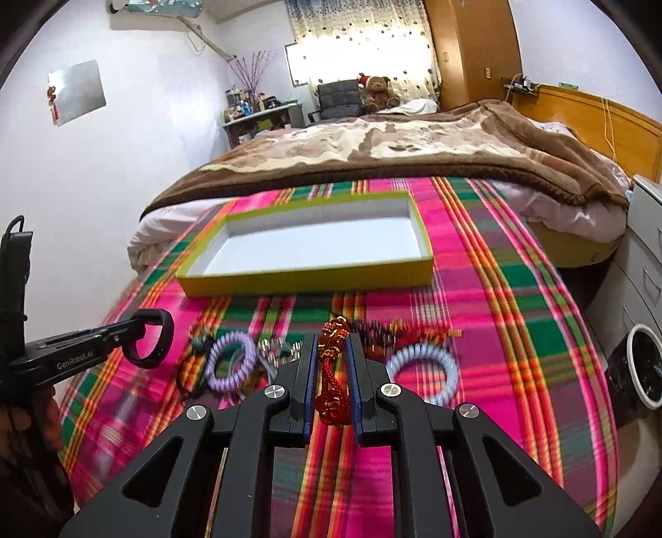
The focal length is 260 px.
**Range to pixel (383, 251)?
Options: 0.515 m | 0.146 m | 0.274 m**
0.274 m

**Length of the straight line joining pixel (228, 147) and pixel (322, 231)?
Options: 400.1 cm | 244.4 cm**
244.4 cm

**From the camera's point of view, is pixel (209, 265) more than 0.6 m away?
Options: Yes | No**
No

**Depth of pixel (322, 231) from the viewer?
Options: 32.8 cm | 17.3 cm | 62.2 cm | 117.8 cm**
32.8 cm

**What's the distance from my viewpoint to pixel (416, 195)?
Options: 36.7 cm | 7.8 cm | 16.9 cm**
36.7 cm

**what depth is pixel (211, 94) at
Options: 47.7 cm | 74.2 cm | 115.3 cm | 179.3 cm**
179.3 cm

